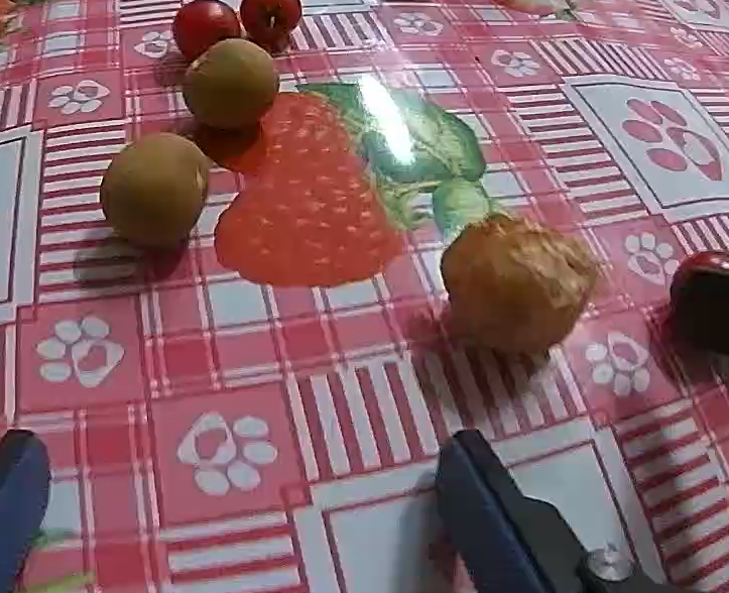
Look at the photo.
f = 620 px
Query: Determine whether the spot at column 405, row 509 or the spot at column 700, row 189 is closer to the camera.
Result: The spot at column 405, row 509
Query: What depth would a depth sensor at the camera report for the spot at column 512, row 435? A rough figure will do. Don't use digits.
Result: One hundred thirty-two millimetres
Query: Ranking the spot at column 399, row 229 and the spot at column 554, row 30 by distance from the camera, which comes out farther?
Result: The spot at column 554, row 30
